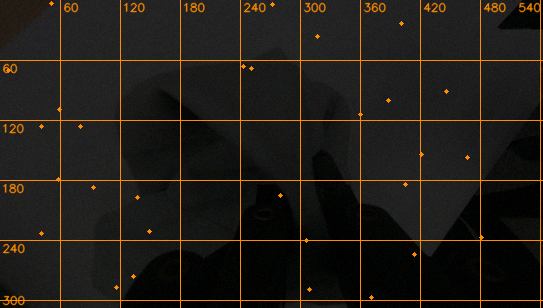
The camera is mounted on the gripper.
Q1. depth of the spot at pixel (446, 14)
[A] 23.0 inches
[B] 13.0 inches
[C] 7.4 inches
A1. [B] 13.0 inches

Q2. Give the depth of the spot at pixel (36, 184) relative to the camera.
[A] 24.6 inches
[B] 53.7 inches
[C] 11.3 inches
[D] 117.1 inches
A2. [C] 11.3 inches

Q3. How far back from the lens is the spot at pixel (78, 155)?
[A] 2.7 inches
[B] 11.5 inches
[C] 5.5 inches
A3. [B] 11.5 inches

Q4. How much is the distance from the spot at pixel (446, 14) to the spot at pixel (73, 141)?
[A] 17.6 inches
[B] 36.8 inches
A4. [A] 17.6 inches

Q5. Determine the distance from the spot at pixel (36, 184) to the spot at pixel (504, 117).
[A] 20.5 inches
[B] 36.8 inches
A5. [A] 20.5 inches

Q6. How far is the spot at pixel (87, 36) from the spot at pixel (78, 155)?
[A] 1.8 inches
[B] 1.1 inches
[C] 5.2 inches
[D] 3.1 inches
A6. [C] 5.2 inches

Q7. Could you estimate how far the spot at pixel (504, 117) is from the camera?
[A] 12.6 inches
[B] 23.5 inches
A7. [A] 12.6 inches

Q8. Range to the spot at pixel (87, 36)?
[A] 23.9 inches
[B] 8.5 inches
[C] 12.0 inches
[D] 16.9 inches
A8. [C] 12.0 inches

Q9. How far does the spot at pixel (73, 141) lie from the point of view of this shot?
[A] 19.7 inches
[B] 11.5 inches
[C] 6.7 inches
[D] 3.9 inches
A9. [B] 11.5 inches

